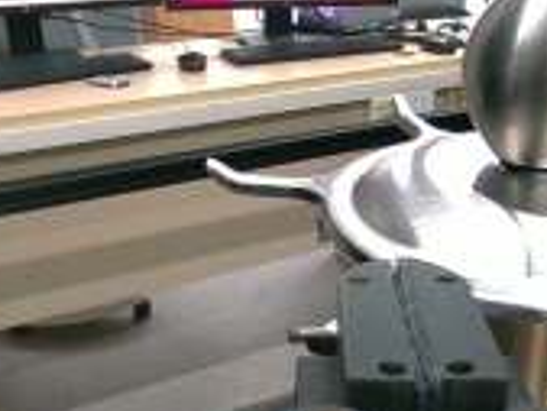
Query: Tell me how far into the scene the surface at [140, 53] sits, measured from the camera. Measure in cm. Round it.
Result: 175 centimetres
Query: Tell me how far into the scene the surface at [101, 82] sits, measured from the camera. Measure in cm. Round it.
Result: 146 centimetres
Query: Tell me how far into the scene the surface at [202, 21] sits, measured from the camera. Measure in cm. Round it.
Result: 196 centimetres
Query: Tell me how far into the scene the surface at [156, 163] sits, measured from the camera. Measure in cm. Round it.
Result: 107 centimetres
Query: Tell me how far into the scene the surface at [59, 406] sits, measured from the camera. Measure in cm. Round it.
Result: 165 centimetres
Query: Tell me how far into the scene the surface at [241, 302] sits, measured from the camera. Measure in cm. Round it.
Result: 206 centimetres
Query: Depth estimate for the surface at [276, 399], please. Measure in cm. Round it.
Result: 162 centimetres
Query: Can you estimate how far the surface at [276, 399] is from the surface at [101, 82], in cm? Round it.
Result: 80 centimetres
